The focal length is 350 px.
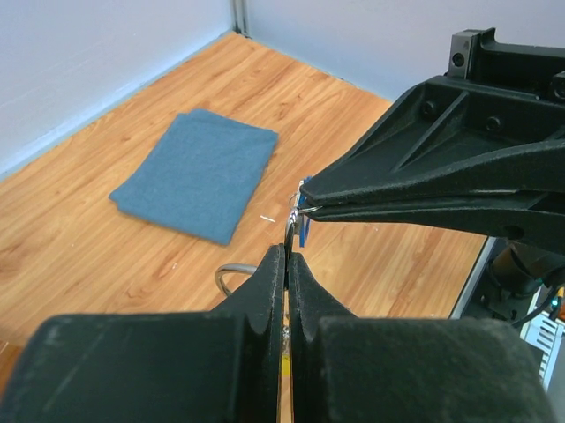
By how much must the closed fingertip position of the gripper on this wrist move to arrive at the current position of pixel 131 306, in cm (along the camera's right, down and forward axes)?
(-21.3, 10.6, 31.7)

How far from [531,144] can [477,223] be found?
0.033 m

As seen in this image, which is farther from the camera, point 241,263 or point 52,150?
point 52,150

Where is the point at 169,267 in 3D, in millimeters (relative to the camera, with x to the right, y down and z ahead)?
(-171, 77, 499)

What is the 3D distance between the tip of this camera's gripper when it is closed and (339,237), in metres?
0.390

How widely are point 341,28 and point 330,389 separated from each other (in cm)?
82.0

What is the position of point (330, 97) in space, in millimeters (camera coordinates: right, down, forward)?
(88, -244, 715)

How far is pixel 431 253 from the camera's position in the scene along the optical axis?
0.518 metres

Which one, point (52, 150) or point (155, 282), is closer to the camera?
point (155, 282)

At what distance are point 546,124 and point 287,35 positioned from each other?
811 millimetres

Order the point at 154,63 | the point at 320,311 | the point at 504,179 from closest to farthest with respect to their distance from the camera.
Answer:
the point at 320,311 < the point at 504,179 < the point at 154,63

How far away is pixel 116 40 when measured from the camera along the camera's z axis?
65.1 cm

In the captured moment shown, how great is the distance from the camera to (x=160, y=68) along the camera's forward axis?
29.59 inches

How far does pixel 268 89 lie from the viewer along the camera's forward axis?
724mm

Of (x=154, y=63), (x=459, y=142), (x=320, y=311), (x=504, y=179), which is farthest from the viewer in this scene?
(x=154, y=63)

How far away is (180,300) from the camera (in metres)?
0.471

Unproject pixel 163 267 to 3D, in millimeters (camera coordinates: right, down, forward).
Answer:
(-180, 77, 499)

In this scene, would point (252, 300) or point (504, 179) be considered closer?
point (252, 300)

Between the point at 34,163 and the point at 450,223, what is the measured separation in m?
0.699

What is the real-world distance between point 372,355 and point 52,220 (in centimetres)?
63.3

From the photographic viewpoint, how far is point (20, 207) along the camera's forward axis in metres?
0.551

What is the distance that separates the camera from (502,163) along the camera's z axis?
0.114 meters

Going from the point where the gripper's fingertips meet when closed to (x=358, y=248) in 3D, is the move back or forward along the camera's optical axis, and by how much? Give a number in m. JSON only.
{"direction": "forward", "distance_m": 0.372}

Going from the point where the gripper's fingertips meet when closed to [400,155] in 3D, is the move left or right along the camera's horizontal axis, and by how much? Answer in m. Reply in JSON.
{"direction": "right", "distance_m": 0.047}

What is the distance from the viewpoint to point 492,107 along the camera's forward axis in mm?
136

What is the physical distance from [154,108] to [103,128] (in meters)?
0.102

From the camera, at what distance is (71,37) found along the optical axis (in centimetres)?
58.5
